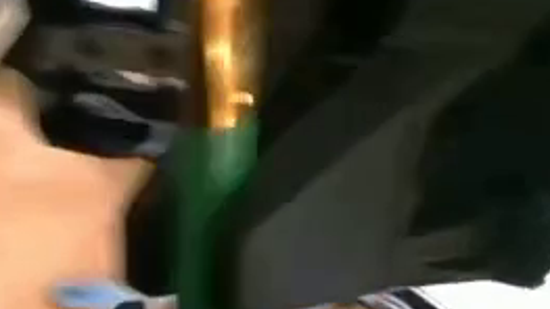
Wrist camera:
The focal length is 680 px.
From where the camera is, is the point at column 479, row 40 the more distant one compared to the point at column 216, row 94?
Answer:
Yep
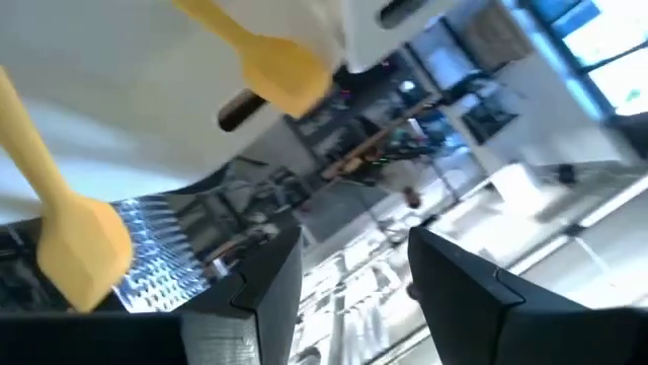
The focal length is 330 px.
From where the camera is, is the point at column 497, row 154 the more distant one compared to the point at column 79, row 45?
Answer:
Yep
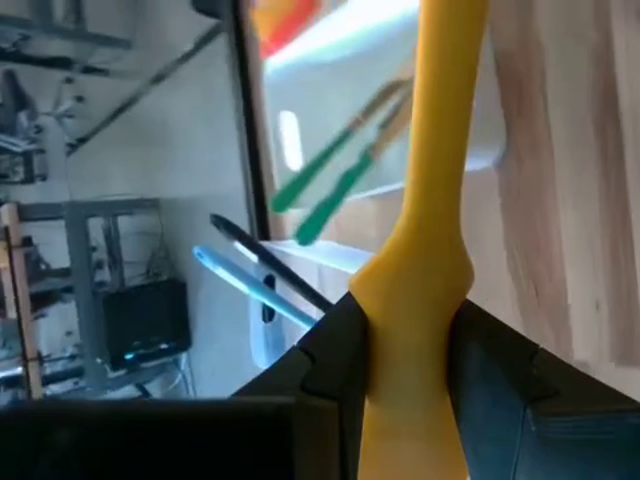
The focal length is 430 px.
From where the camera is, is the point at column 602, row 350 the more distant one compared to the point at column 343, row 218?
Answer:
Nope
